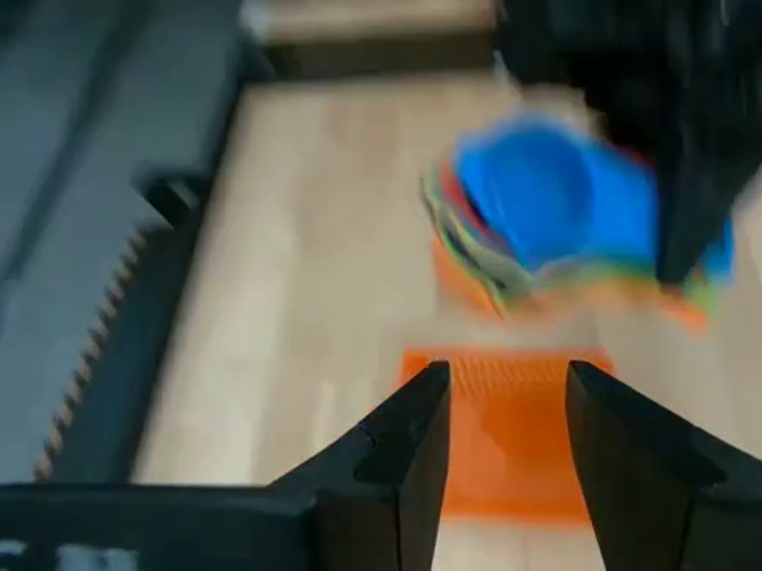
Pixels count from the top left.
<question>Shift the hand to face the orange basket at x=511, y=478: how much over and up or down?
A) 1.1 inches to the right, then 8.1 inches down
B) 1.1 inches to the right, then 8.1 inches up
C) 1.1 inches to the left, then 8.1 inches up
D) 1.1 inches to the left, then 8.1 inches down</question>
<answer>A)</answer>
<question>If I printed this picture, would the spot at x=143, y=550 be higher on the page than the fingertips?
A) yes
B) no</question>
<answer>B)</answer>
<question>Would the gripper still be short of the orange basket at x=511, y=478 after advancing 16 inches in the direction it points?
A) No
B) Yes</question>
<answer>A)</answer>
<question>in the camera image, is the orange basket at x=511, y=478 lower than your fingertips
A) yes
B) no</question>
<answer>A)</answer>
